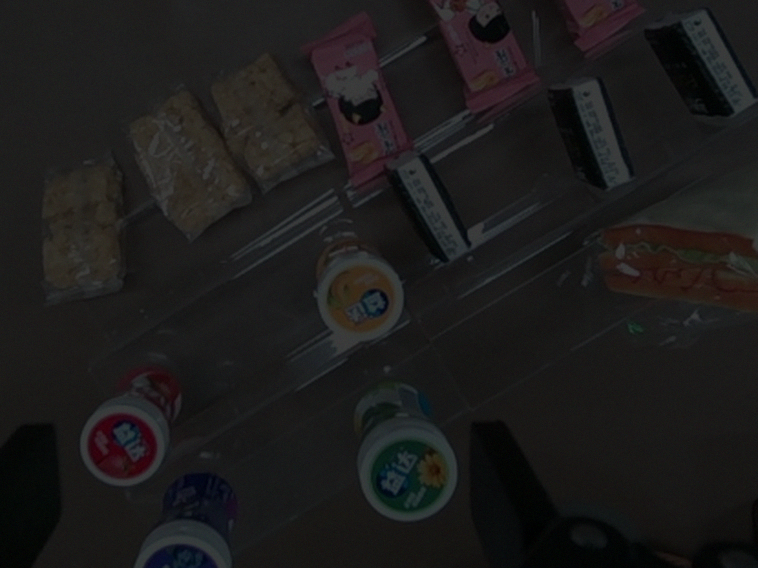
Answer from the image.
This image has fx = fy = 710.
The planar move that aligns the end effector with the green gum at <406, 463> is 59 millimetres to the right and 129 millimetres down.
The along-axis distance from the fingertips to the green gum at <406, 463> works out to 221 millimetres.
